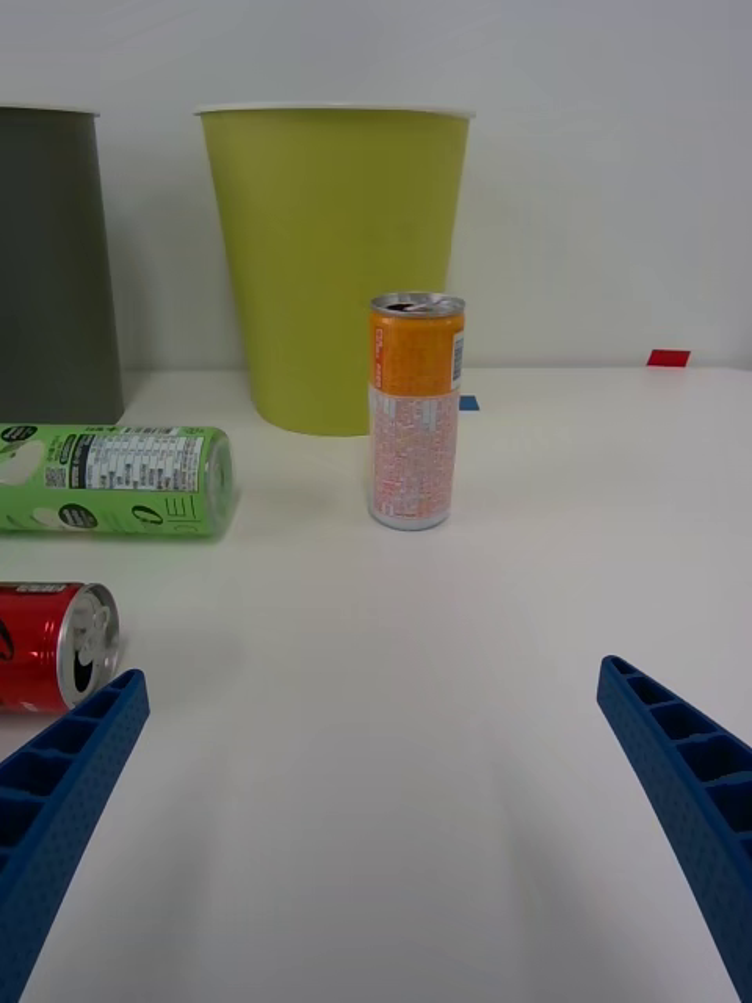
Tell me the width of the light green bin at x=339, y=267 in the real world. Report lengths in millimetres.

168

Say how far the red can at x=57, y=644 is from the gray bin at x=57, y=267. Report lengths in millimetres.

314

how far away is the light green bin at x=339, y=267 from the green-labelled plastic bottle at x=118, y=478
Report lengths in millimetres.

210

